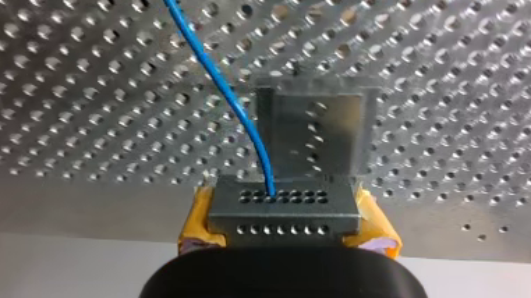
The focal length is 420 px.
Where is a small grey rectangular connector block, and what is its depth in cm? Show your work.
Position in the image: (305, 217)
Opposite edges: (209, 211), (357, 211)
Apparent size = 357 − 209 = 148 px
Real size ≈ 4.0 cm
Depth = focal length × real size ÷ apparent size = 420 × 4.0 ÷ 148 = 11.4 cm
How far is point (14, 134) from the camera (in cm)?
29.9
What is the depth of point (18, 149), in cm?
30.6
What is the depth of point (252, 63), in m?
0.26
